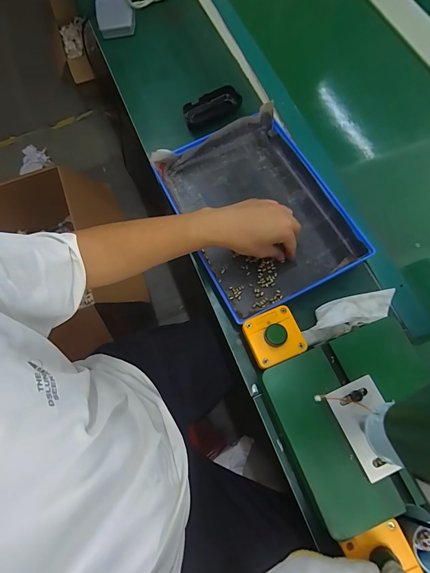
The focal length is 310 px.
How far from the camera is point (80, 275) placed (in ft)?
1.356

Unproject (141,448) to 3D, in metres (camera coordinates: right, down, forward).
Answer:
(-0.091, 0.199, 0.385)

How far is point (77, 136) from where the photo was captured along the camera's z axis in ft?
5.171

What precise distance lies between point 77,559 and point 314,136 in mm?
673

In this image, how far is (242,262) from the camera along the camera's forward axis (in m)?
0.501

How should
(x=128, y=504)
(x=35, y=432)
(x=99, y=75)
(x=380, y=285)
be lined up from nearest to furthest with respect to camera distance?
1. (x=35, y=432)
2. (x=128, y=504)
3. (x=380, y=285)
4. (x=99, y=75)

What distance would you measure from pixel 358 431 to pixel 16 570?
0.330m

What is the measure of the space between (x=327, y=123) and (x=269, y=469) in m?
1.031

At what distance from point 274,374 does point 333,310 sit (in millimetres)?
141

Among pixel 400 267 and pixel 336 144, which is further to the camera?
pixel 336 144

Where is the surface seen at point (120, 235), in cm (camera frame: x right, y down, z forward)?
(-12.5, -6.8, 41.6)

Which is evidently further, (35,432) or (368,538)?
(368,538)

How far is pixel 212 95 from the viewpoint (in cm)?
61.0

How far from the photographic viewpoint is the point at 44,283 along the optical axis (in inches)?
13.41

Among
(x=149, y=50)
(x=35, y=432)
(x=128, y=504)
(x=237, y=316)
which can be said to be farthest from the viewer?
(x=149, y=50)

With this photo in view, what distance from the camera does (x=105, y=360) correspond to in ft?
1.895

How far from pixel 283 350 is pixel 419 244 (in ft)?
1.026

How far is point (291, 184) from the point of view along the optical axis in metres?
0.550

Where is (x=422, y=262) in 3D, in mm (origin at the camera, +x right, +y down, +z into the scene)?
(337, -39, 508)

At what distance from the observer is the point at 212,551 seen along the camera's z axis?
518mm

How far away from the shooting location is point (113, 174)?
1.538 metres

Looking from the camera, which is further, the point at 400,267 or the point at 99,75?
the point at 99,75

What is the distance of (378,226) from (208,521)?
59.2cm
